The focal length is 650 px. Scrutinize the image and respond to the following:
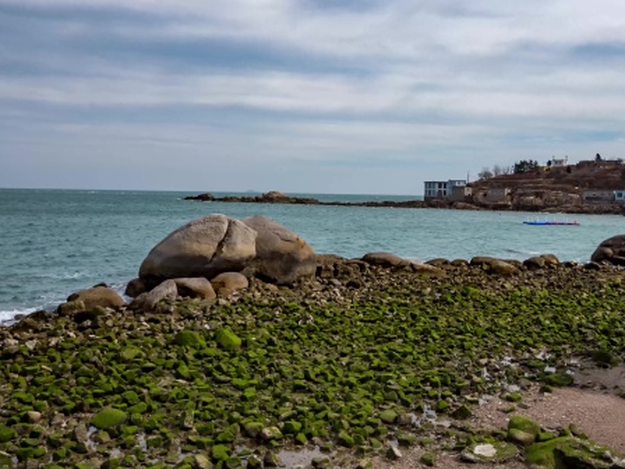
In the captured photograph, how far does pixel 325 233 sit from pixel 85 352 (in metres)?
42.2

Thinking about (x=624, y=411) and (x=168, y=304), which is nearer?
(x=624, y=411)

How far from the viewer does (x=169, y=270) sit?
18778mm

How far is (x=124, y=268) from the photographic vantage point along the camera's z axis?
2962 cm

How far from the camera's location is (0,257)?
3315cm

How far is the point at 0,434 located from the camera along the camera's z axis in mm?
8396

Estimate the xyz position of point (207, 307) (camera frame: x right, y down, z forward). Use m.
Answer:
(-2.47, 1.73, 15.76)

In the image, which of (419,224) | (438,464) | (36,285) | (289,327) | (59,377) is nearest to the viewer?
(438,464)

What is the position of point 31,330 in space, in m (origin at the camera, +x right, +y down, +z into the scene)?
(-5.87, 1.99, 14.34)

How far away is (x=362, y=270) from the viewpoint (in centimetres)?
2260

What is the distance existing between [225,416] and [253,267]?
35.5ft

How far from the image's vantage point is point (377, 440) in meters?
8.18

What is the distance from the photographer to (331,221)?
2994 inches

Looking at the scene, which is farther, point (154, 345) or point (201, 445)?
point (154, 345)

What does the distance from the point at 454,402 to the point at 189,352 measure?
4.82 m

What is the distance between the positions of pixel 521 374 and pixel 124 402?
20.9 feet

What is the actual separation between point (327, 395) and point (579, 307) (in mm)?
9487

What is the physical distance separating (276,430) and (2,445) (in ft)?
10.5

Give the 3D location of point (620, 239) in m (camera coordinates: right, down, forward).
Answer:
(13.72, 0.24, 27.97)

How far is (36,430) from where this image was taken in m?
8.57

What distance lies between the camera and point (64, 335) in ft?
43.9

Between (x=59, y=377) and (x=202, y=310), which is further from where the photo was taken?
(x=202, y=310)

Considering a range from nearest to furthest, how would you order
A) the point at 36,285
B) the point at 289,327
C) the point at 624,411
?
the point at 624,411, the point at 289,327, the point at 36,285
